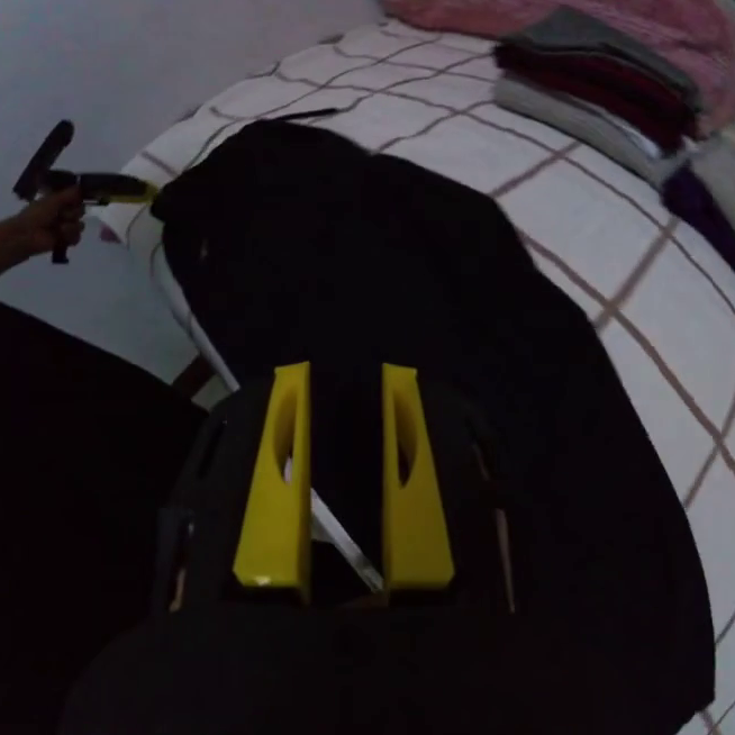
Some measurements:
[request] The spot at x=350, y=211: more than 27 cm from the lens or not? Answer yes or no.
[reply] Yes
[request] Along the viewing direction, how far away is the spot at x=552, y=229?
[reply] ~32.0 cm
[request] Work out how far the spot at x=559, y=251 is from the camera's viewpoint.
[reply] ~30.9 cm
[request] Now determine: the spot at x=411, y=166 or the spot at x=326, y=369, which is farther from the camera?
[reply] The spot at x=411, y=166
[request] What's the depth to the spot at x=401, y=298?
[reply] ~31.6 cm
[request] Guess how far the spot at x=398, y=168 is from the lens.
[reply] ~37.4 cm
